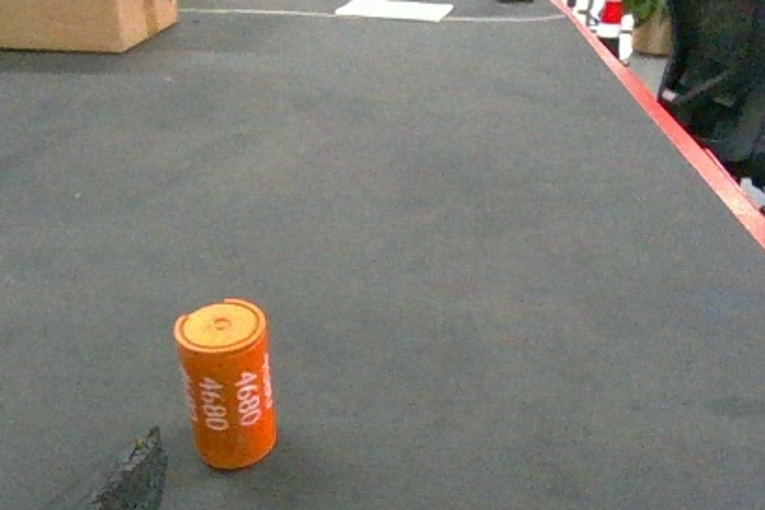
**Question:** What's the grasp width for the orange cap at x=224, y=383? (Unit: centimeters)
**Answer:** Best guess: 4.3 cm.

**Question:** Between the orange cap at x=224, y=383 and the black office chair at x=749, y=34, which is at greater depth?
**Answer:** That's the black office chair.

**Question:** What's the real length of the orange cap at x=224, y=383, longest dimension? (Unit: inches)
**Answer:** That's around 3.5 in.

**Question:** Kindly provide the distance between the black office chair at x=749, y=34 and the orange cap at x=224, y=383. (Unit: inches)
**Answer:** Approximately 71.7 in.

